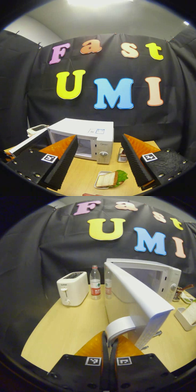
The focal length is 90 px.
direct distance the white door handle near (119,327)–the wooden worktop near (69,327):
33 cm
the white microwave oven near (156,277) depth value:
45 cm
depth order pixel (34,312) vs the brown-handled utensil near (180,291) - farther:
Pixel (34,312)
the white door handle near (119,327) or the white toaster near (72,288) nearer camera:
The white door handle
farther from camera (the wooden worktop near (69,327) vs the microwave door near (136,302)):
The wooden worktop
